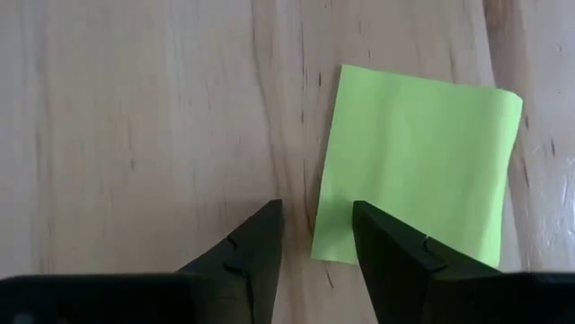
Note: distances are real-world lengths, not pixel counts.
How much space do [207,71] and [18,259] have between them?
0.09 meters

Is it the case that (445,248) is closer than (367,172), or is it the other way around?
(445,248)

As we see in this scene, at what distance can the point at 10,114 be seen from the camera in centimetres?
10.0

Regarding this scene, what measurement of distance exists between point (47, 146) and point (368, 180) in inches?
4.48

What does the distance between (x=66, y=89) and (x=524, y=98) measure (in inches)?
6.74

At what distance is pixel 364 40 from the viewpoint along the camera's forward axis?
0.11 m

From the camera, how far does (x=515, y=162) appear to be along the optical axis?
112mm

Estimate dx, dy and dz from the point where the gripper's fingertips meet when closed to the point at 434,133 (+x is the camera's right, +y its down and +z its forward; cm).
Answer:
(4.3, -3.0, 0.1)

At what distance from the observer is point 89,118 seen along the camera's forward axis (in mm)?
102

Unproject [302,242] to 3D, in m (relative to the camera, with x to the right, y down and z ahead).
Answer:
(0.003, 0.028, 0.104)

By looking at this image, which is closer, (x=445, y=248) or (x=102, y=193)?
(x=445, y=248)

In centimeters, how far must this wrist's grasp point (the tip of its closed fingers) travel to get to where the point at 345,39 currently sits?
6.6

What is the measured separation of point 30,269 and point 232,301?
9.2 centimetres

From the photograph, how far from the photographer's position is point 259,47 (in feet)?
0.35

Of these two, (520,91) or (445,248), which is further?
(520,91)

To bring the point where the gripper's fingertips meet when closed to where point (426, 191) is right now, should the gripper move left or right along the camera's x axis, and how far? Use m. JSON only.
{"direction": "right", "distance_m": 0.039}

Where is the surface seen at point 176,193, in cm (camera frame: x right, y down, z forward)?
(-4.1, 1.1, 10.2)

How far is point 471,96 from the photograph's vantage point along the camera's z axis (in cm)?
11.2

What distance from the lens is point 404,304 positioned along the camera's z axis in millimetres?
68

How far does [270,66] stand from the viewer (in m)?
0.11

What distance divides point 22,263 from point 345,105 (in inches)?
4.86

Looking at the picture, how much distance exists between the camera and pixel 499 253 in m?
0.11

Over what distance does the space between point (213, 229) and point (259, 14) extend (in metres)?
0.08

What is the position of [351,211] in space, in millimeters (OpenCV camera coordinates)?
(21, 18, 106)

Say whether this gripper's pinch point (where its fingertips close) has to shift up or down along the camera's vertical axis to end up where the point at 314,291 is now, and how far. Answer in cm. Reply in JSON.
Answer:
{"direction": "down", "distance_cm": 2.7}
